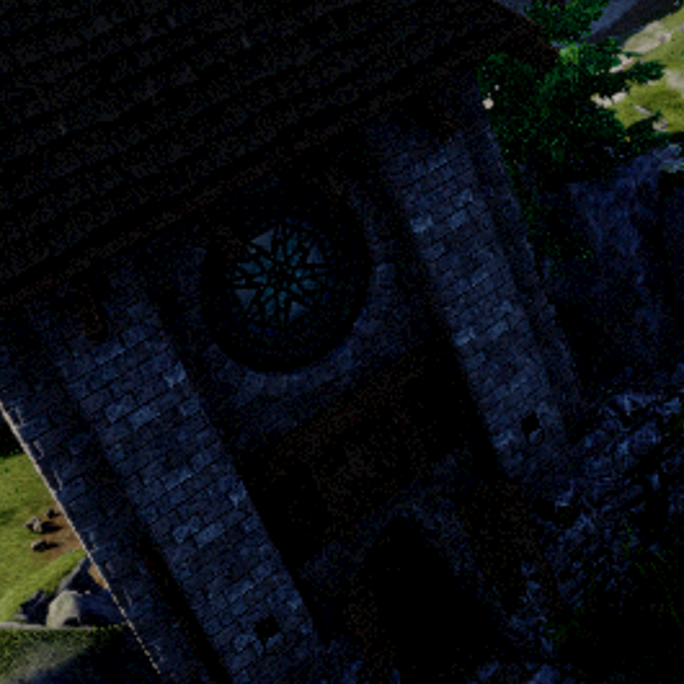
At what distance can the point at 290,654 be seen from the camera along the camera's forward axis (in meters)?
9.74

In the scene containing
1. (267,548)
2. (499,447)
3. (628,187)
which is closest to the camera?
(267,548)

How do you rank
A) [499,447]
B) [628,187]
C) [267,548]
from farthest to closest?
[628,187]
[499,447]
[267,548]

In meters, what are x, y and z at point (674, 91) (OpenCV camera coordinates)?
(11.11, -8.38, 26.23)

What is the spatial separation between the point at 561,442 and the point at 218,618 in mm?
4627

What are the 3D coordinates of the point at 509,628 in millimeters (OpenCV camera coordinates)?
(2210, 3565, 11782)

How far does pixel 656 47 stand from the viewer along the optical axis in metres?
37.7

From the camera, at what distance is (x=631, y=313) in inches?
452

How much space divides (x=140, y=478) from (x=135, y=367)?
1.10 metres

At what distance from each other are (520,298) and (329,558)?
3745 millimetres

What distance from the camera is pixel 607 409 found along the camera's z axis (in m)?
11.4

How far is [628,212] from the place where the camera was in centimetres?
1118

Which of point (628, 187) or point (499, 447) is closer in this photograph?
point (499, 447)

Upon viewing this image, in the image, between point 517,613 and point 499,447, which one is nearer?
point 499,447

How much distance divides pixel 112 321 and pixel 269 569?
326 cm

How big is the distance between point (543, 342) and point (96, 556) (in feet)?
18.5

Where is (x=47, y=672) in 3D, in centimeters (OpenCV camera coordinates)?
(-289, 312, 902)

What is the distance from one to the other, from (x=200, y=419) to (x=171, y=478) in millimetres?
617

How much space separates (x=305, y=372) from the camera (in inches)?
361

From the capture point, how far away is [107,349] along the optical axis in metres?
7.78

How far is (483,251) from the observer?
9493mm

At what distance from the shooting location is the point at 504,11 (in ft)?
28.0
